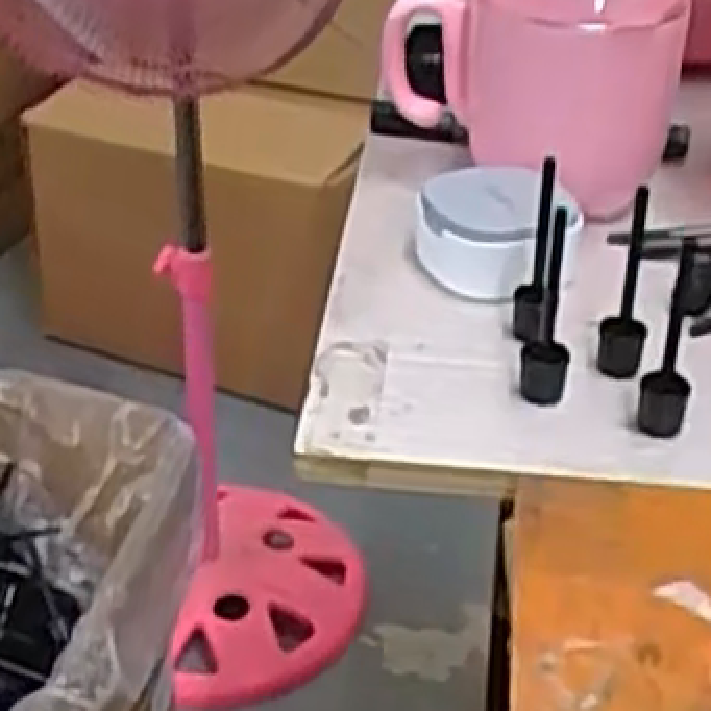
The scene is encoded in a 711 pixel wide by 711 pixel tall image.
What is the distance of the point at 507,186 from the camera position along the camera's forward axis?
0.492m

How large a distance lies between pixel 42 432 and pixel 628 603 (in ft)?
1.994

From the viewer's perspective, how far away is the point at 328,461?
0.413m

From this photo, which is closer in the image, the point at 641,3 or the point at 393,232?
the point at 641,3

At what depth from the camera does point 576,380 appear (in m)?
0.440

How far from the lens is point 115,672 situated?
70.3 cm

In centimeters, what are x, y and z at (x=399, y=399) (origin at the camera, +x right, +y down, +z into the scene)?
(1.4, 1.3, 44.0)

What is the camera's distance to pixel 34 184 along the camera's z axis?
165.9cm

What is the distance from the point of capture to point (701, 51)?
26.06 inches

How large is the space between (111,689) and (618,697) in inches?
16.14

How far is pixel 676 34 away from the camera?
0.498 meters

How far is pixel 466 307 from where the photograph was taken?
0.488 meters

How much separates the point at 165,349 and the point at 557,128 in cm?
123.0

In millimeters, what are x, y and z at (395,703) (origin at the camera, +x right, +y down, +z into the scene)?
(35, 309, 1281)

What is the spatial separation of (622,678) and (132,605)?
445mm

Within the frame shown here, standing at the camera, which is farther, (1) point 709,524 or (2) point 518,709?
(1) point 709,524

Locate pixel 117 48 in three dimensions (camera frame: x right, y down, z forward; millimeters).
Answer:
(-183, -236, 1071)

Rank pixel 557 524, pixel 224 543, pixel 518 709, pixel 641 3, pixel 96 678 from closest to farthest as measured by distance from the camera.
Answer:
pixel 518 709, pixel 557 524, pixel 641 3, pixel 96 678, pixel 224 543

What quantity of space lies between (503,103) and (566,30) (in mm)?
67

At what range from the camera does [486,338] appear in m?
0.471

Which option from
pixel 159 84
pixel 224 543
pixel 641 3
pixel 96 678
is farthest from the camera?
pixel 224 543

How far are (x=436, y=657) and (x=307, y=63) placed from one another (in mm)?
670

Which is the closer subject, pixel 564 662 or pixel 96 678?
pixel 564 662
